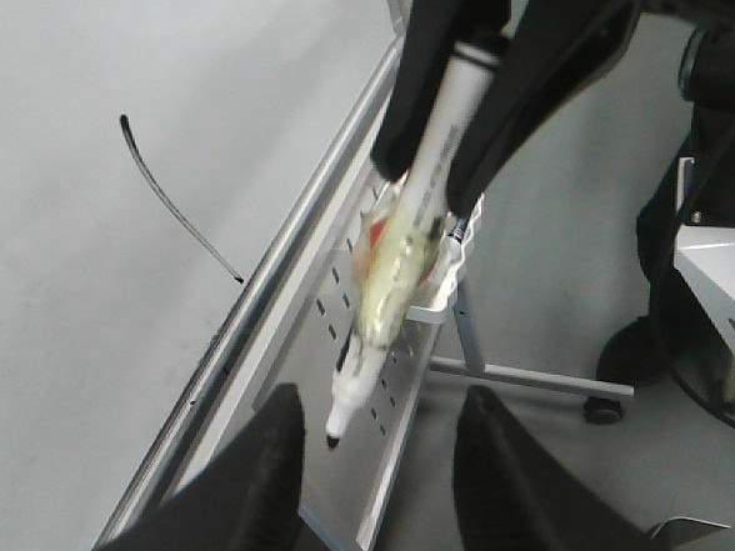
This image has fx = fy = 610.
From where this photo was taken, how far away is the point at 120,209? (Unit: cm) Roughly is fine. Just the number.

34

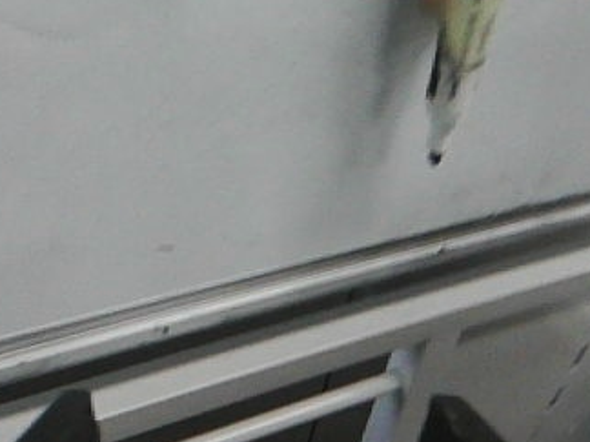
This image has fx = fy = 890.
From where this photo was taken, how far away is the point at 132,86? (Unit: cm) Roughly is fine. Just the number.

24

